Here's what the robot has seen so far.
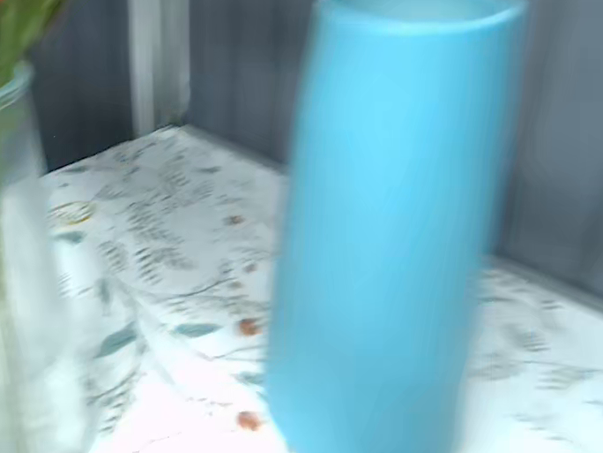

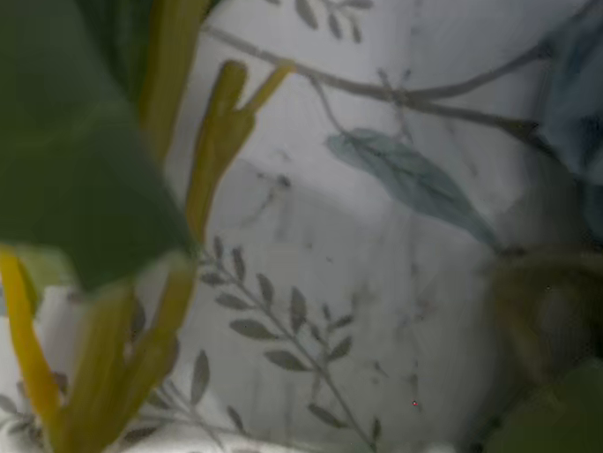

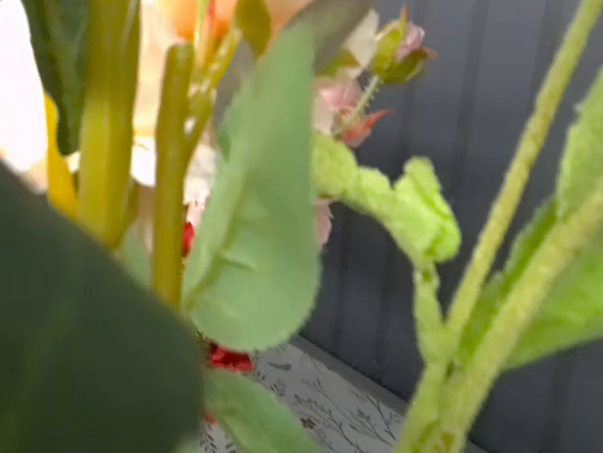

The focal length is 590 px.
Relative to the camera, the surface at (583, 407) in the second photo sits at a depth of 112 millimetres.
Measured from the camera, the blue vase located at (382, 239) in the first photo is 264 millimetres away.
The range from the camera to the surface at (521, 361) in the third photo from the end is 427 millimetres.
